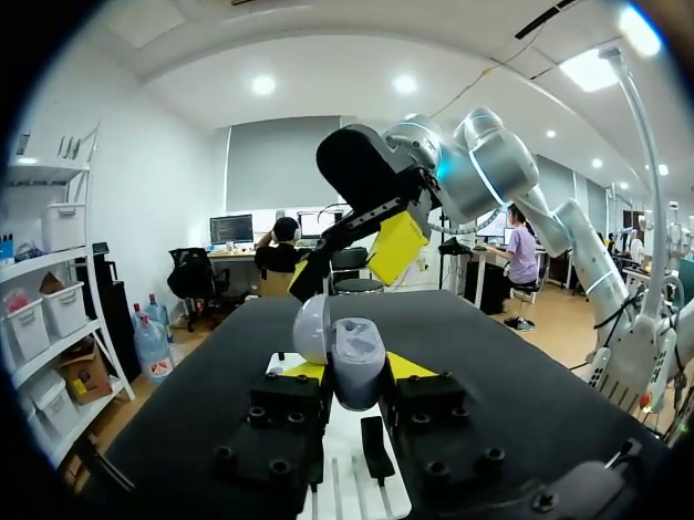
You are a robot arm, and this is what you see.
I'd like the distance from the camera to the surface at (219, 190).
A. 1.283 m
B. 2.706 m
B.

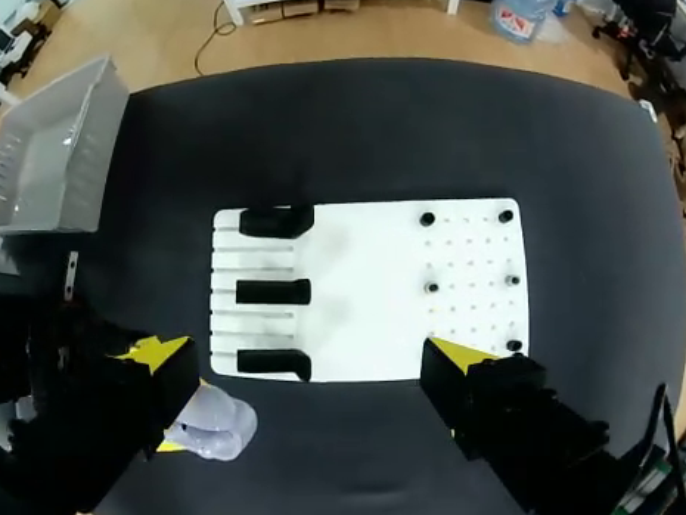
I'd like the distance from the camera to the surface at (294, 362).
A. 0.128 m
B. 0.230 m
B.

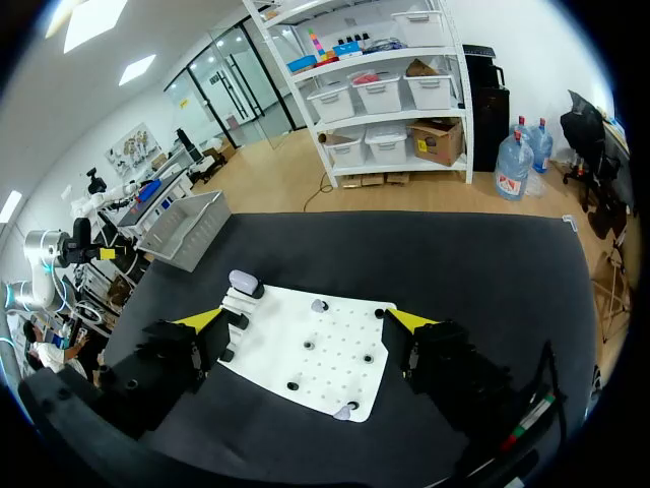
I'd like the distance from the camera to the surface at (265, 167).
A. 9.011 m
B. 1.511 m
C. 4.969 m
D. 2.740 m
D.

